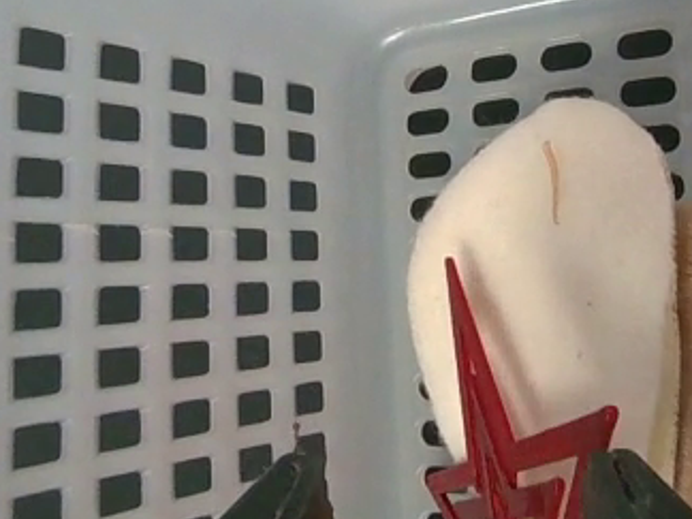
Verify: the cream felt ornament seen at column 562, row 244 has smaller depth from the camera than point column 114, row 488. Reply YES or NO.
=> YES
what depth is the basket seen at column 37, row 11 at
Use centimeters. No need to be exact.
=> 14 centimetres
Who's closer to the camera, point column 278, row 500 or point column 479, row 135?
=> Point column 278, row 500
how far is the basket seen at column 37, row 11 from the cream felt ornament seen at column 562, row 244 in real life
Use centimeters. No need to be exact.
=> 9 centimetres
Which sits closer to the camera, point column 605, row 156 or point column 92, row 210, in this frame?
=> Point column 605, row 156
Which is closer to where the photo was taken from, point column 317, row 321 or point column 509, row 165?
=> Point column 509, row 165
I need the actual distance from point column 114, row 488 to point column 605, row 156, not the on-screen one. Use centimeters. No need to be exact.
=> 10 centimetres
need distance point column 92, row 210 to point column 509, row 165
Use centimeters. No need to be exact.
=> 7 centimetres
